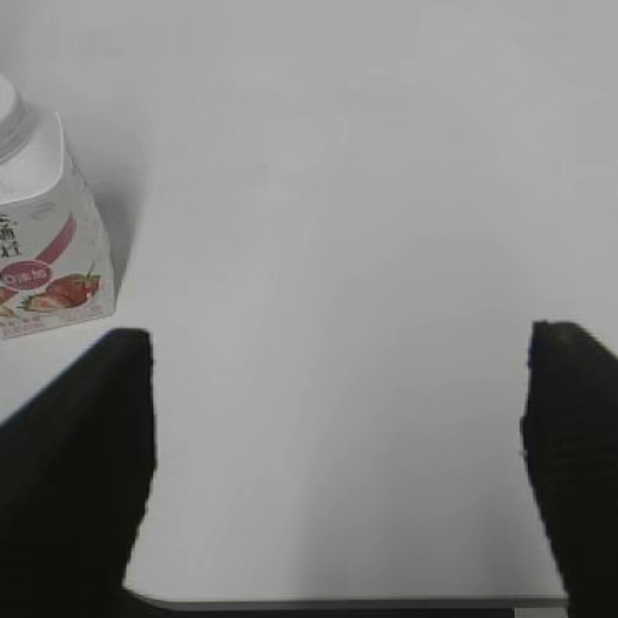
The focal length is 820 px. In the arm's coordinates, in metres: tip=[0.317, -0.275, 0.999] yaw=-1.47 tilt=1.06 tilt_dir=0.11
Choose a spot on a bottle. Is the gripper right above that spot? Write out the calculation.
Bottle: at (17, 237)
Spot straight below the gripper: below the picture
Offset right in the picture ≈ -0.129 m
Offset up in the picture ≈ 0.137 m
Picture right, in the arm's axes = (cos(yaw), sin(yaw)) = (cos(-1.47), sin(-1.47)) = (0.101, -0.995)
Picture up, in the arm's axes = (-sin(yaw), cos(yaw)) = (0.995, 0.101)
Move = offset right · picture right + offset up · picture up = -0.129 · (0.101, -0.995) + 0.137 · (0.995, 0.101) = (0.123, 0.142) m
Goal = tip + move = (0.317, -0.275) + (0.123, 0.142) = (0.440, -0.133) m
Length of the move = √(0.123² + 0.142²) = 0.188 m
Lined up (within 0.02 m)? 0.188 ≥ 0.02, so no
